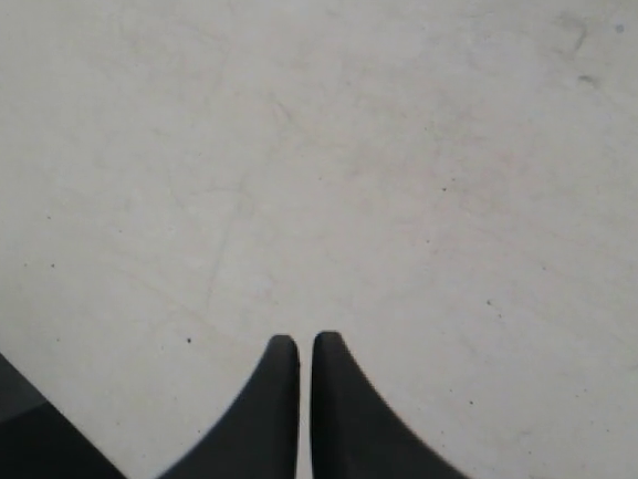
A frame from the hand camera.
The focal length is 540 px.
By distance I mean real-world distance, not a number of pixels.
The direct distance between point <244, 159> and point <164, 340> works out to 4.7 inches.
The picture puts point <547, 9> at a depth of 12.5 inches.
Relative to the camera, point <286, 284> sits at a depth of 12.2 inches.
Point <164, 340> appears at a camera distance of 12.5 inches.
Point <244, 159> is at a depth of 13.3 inches.
The range from the camera to point <584, 323> is 10.7 inches.
Looking through the camera, point <37, 456> is about 13.1 inches away.
From the viewpoint of this photo, point <156, 319> is 12.7 inches away.
